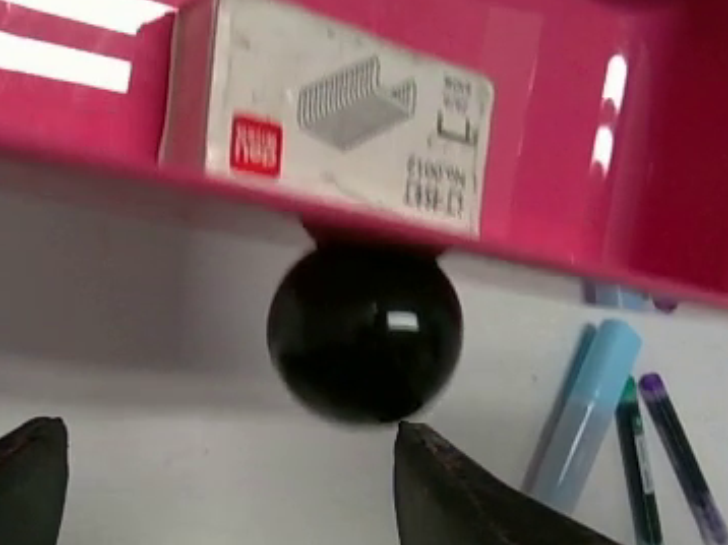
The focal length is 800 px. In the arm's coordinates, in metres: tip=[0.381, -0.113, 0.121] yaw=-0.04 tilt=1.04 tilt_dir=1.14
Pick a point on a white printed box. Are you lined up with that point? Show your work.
White printed box: at (324, 114)
Going straight down, the gripper lands at: (41, 413)
Offset right in the picture ≈ -0.002 m
Offset up in the picture ≈ 0.052 m
Picture right, in the arm's axes = (cos(yaw), sin(yaw)) = (cos(-0.04), sin(-0.04)) = (0.999, -0.040)
Picture up, in the arm's axes = (-sin(yaw), cos(yaw)) = (0.040, 0.999)
Move = offset right × picture right + offset up × picture up = -0.002 × (0.999, -0.040) + 0.052 × (0.040, 0.999) = (0.000, 0.052) m
New position = tip + move = (0.381, -0.113) + (0.000, 0.052) = (0.381, -0.061) m
Length of the move = √(0.000² + 0.052²) = 0.052 m
Lined up (within 0.02 m)? 0.052 ≥ 0.02, so no
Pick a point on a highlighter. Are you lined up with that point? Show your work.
Highlighter: at (580, 411)
Going straight down, the gripper lands at: (41, 413)
Offset right in the picture ≈ 0.237 m
Offset up in the picture ≈ -0.004 m
Picture right, in the arm's axes = (cos(yaw), sin(yaw)) = (cos(-0.04), sin(-0.04)) = (0.999, -0.040)
Picture up, in the arm's axes = (-sin(yaw), cos(yaw)) = (0.040, 0.999)
Move = offset right × picture right + offset up × picture up = 0.237 × (0.999, -0.040) + (-0.004) × (0.040, 0.999) = (0.237, -0.013) m
New position = tip + move = (0.381, -0.113) + (0.237, -0.013) = (0.618, -0.126) m
Length of the move = √(0.237² + (-0.013)²) = 0.237 m
Lined up (within 0.02 m)? 0.237 ≥ 0.02, so no
